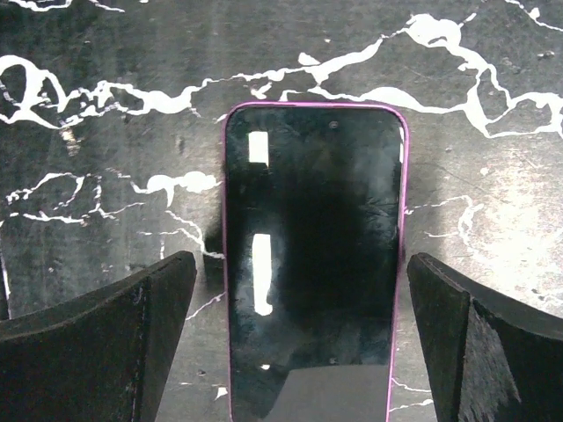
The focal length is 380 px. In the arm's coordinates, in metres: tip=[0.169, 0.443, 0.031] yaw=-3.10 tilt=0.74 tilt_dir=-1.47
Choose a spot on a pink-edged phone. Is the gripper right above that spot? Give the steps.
Pink-edged phone: pixel (311, 264)
Going straight down, the gripper lands at: (302, 252)
Offset right in the picture ≈ 0.004 m
Offset up in the picture ≈ -0.005 m
Picture right, in the arm's axes = (cos(yaw), sin(yaw)) = (cos(-3.10), sin(-3.10)) = (-0.999, -0.042)
Picture up, in the arm's axes = (-sin(yaw), cos(yaw)) = (0.042, -0.999)
Move = offset right · picture right + offset up · picture up = 0.004 · (-0.999, -0.042) + (-0.005) · (0.042, -0.999) = (-0.004, 0.005) m
Target = tip + move = (0.169, 0.443) + (-0.004, 0.005) = (0.165, 0.448) m
Distance to move = √((-0.004)² + 0.005²) = 0.006 m
Lined up (within 0.02 m)? 0.006 < 0.02, so yes
